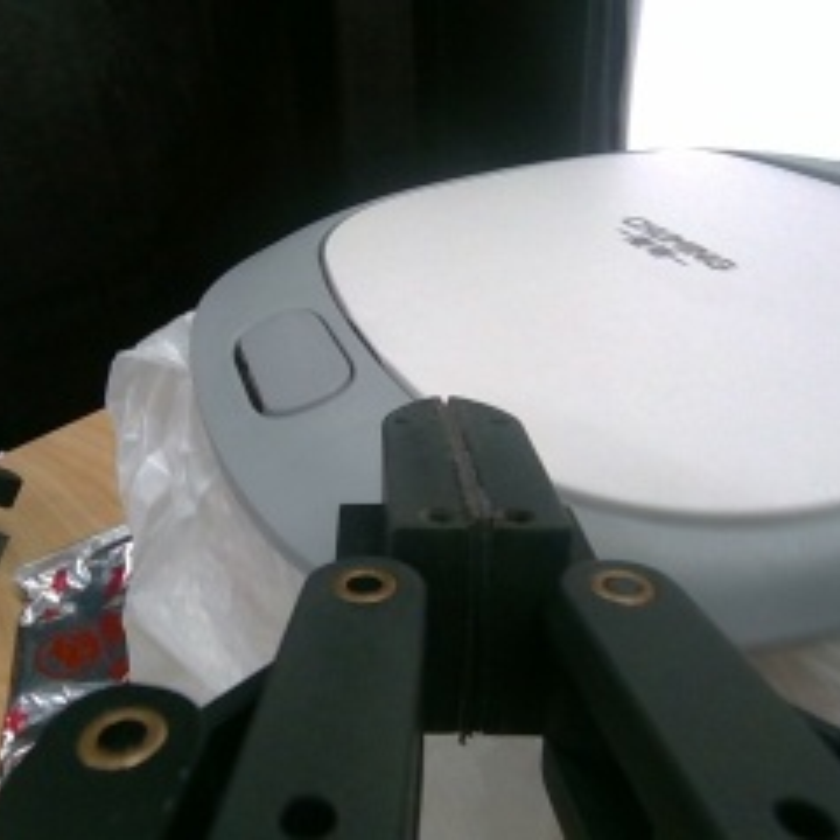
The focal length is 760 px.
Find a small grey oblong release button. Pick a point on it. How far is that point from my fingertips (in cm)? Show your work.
Where the fingertips would meet: pixel (440, 463), depth ≈ 11.2 cm
Small grey oblong release button: pixel (292, 362), depth ≈ 16.3 cm
Forward = object depth − fingertip depth = 16.3 − 11.2 = 5.1 cm
Right of the fingertips ≈ -2.8 cm
Down from the fingertips ≈ -1.9 cm
Total distance = √(forward² + right² + down²) = √(5.1² + (-2.8)² + (-1.9)²) = 6.1 cm
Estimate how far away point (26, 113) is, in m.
1.171
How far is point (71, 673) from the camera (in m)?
0.400
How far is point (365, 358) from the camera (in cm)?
15.8
